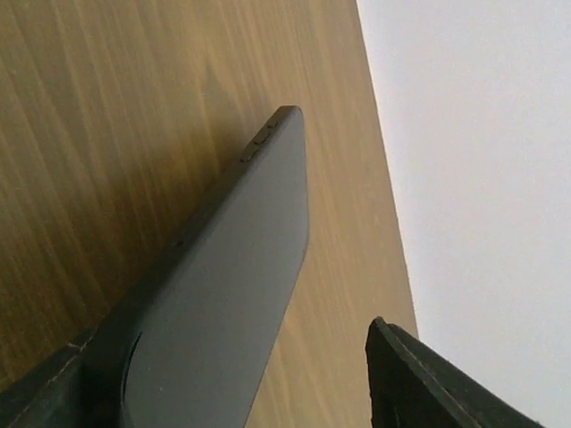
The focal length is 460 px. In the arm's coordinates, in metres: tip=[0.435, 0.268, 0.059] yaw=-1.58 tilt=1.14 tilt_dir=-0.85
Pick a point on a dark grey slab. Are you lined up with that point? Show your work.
Dark grey slab: pixel (226, 310)
Spot straight below the gripper: (195, 347)
Offset right in the picture ≈ 0.020 m
Offset up in the picture ≈ 0.007 m
Picture right, in the arm's axes = (cos(yaw), sin(yaw)) = (cos(-1.58), sin(-1.58)) = (-0.009, -1.000)
Picture up, in the arm's axes = (-sin(yaw), cos(yaw)) = (1.000, -0.009)
Move = offset right × picture right + offset up × picture up = 0.020 × (-0.009, -1.000) + 0.007 × (1.000, -0.009) = (0.007, -0.020) m
Target = tip + move = (0.435, 0.268) + (0.007, -0.020) = (0.442, 0.248) m
Distance to move = √(0.007² + (-0.020)²) = 0.021 m
Lined up (within 0.02 m)? 0.021 ≥ 0.02, so no
